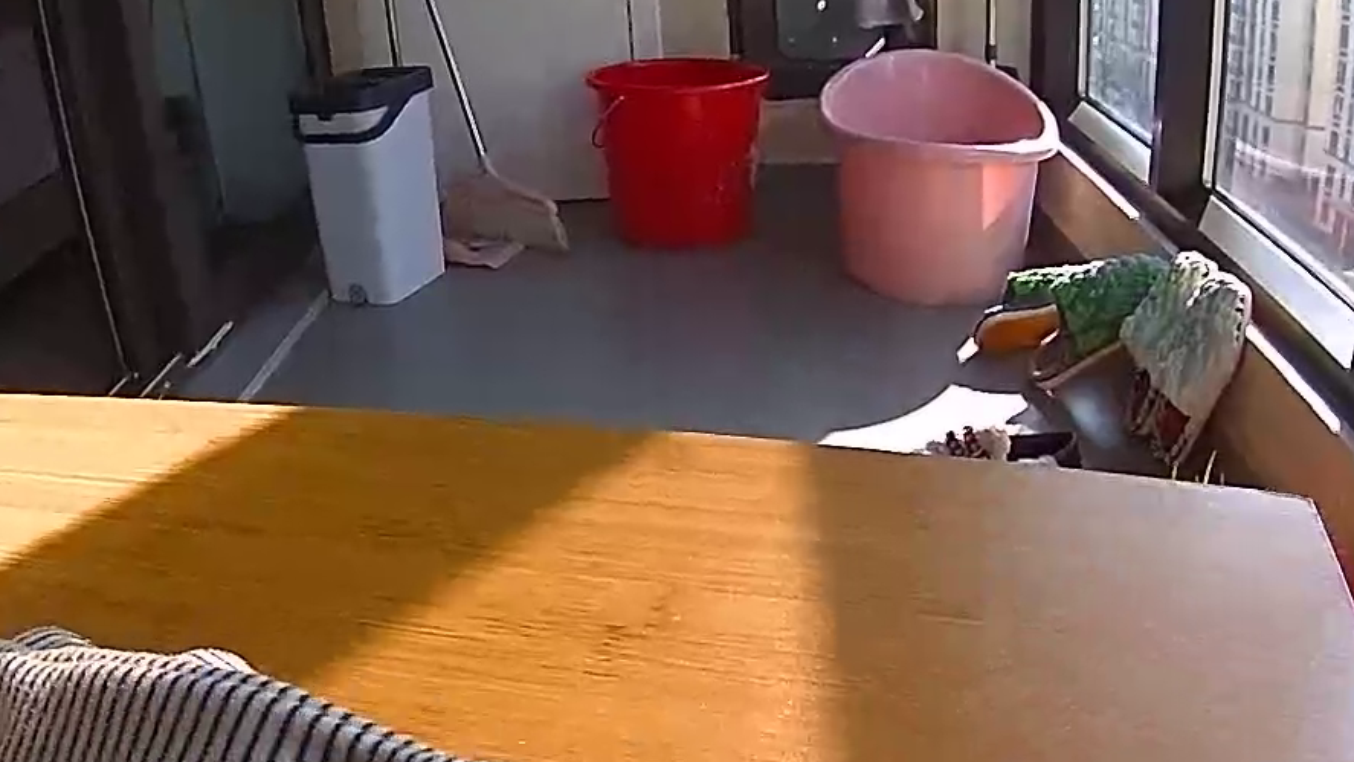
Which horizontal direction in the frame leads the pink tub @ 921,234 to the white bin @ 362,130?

left

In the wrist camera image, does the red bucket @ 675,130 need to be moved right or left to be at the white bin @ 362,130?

left

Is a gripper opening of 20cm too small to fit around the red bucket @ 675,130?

Yes.

